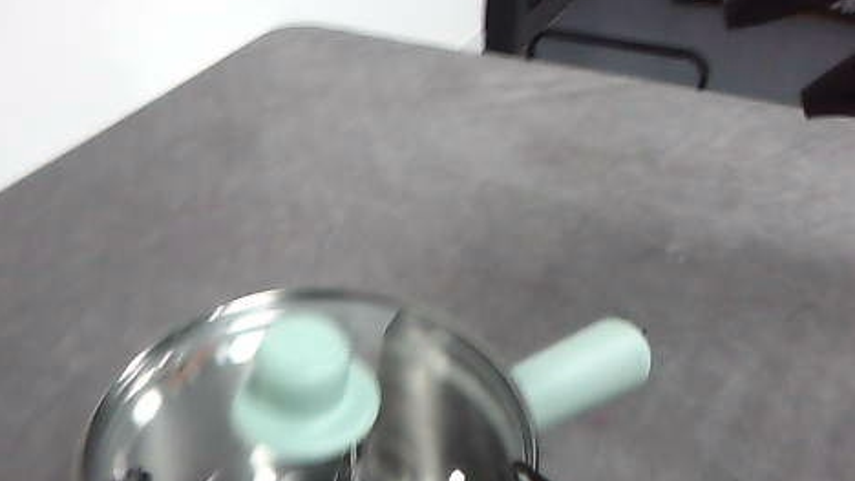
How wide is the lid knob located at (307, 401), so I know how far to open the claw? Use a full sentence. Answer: The true width of the lid knob located at (307, 401) is 0.043 meters.
